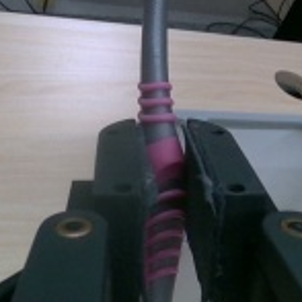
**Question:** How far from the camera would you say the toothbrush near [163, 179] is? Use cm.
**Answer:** about 9.7 centimeters

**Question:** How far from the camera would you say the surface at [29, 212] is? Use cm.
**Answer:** about 29.0 centimeters

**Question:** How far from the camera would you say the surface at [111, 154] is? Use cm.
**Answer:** about 9.0 centimeters

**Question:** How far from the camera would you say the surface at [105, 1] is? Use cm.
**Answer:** about 169.1 centimeters

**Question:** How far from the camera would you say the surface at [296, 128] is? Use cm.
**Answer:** about 25.9 centimeters

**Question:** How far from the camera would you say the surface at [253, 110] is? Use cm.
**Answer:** about 44.7 centimeters

